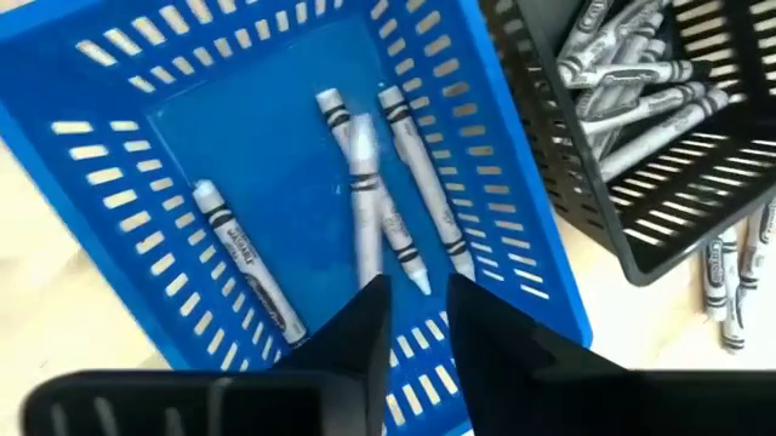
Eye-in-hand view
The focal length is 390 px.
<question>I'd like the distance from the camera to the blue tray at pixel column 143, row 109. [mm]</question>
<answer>127</answer>
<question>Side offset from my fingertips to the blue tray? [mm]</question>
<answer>left 90</answer>
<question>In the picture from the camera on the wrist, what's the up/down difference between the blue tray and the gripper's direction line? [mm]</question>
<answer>up 45</answer>
